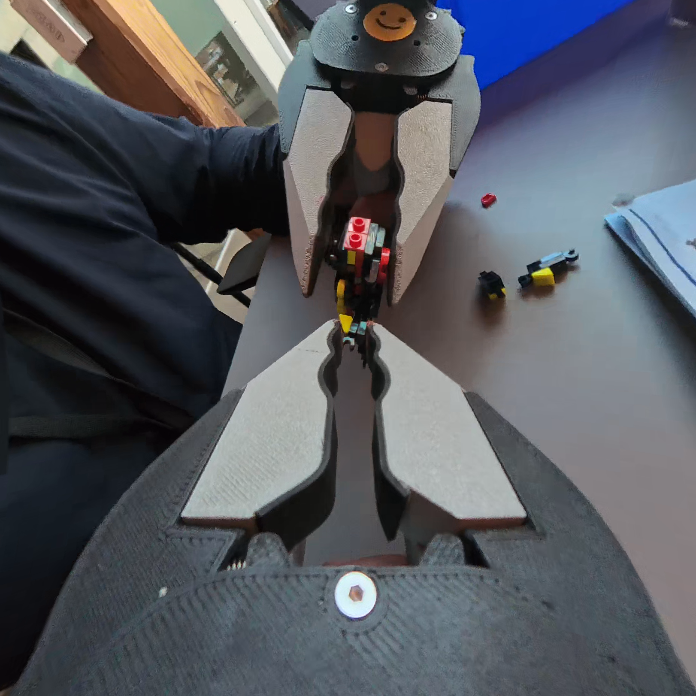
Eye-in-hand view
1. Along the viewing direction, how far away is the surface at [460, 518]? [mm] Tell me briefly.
Along the camera's viewing axis, the surface at [460, 518] is 63mm out.
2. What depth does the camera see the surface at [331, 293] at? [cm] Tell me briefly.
Looking through the camera, the surface at [331, 293] is about 27.5cm away.
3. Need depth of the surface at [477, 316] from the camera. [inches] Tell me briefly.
From where the picture was taken, the surface at [477, 316] is about 7.3in away.
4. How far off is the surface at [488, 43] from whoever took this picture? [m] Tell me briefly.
The estimated depth of the surface at [488, 43] from the camera is 0.280m.
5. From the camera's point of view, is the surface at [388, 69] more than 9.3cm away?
Yes.
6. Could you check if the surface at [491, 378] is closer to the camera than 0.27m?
Yes.
